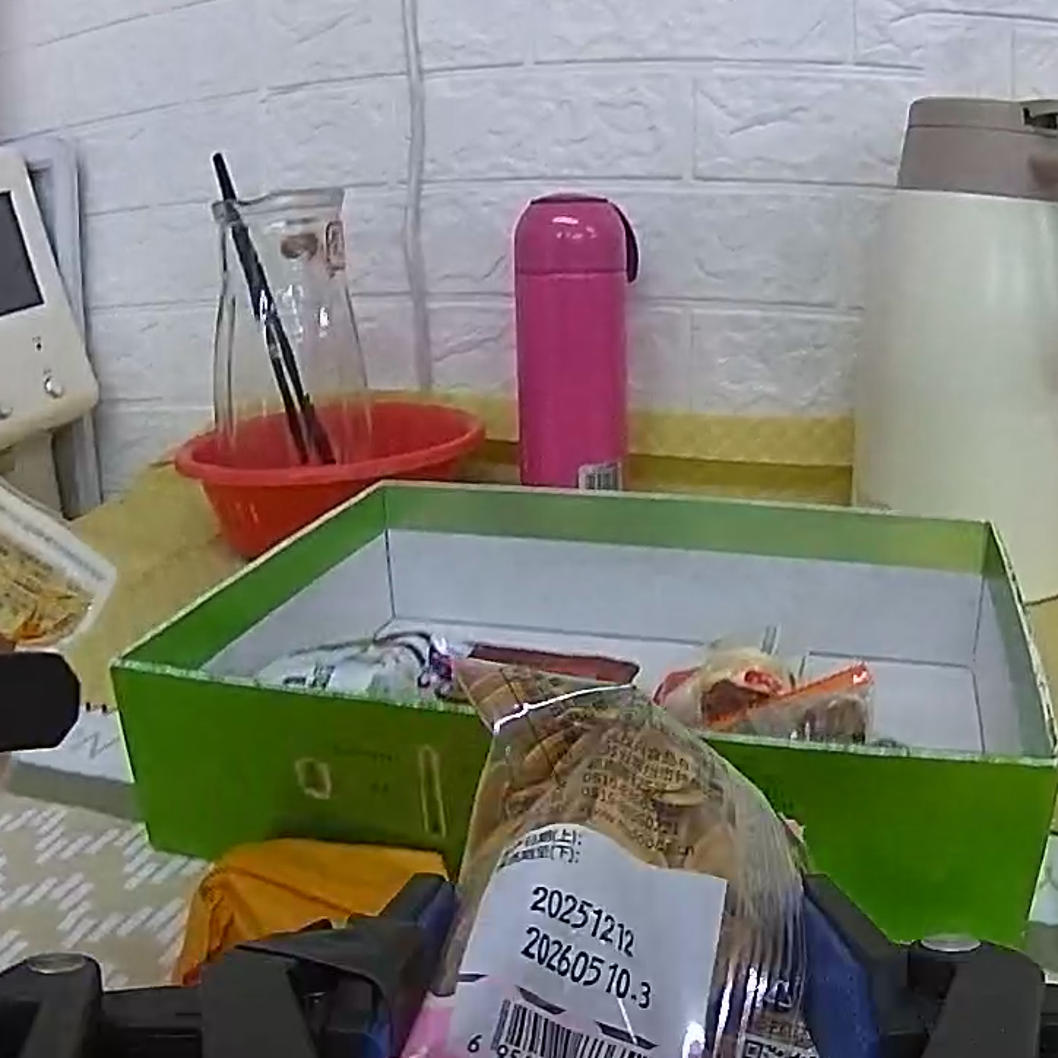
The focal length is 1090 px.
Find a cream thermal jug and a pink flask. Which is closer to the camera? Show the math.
Cream thermal jug: at (1004, 307), depth ≈ 49.7 cm
Pink flask: at (575, 247), depth ≈ 57.6 cm
Compare the depths: 49.7 < 57.6
Answer: cream thermal jug
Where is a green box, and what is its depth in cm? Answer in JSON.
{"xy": [931, 827], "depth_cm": 27.0}
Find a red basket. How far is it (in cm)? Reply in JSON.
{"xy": [257, 497], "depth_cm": 56.9}
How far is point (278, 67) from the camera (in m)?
0.656
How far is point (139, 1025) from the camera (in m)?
0.083
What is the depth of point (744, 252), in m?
0.636
